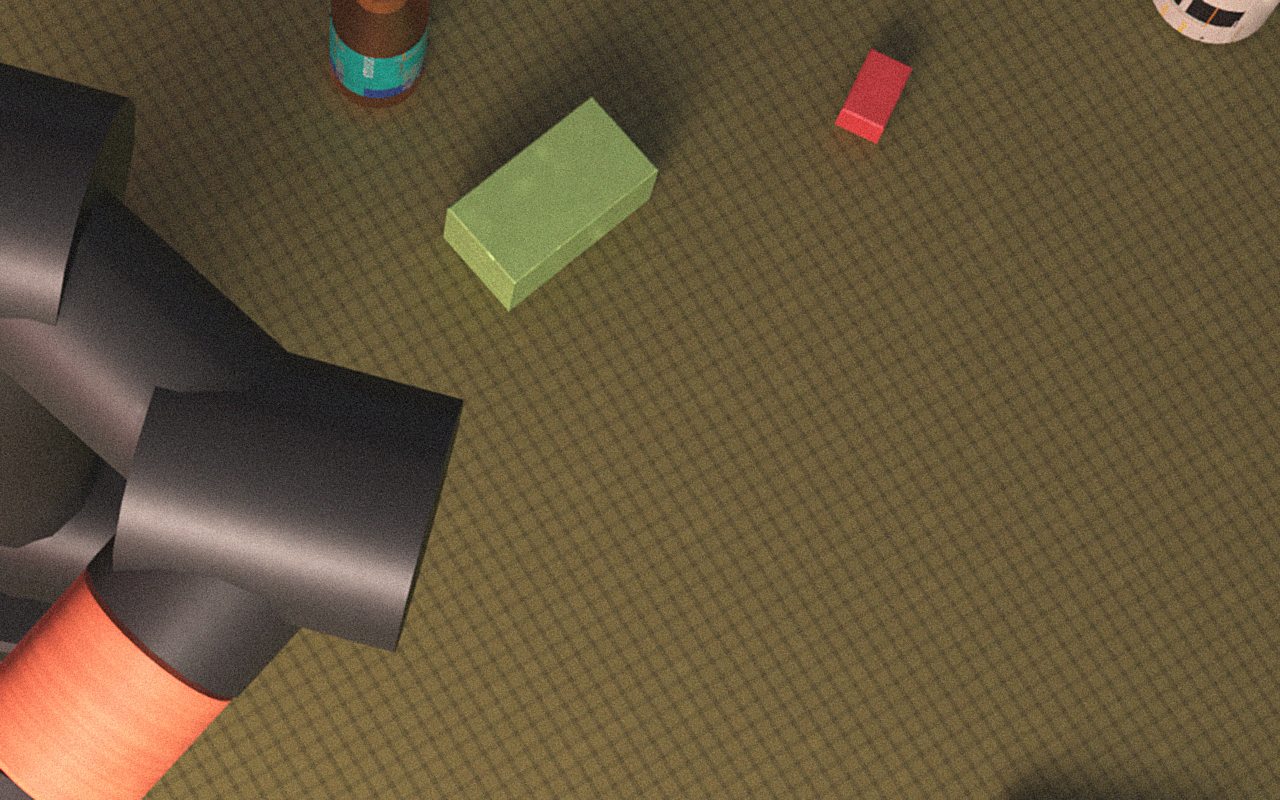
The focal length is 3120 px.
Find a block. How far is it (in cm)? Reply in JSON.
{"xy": [549, 203], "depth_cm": 160.3}
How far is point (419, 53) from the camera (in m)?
1.613
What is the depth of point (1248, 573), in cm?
163.5
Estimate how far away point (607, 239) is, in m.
1.650
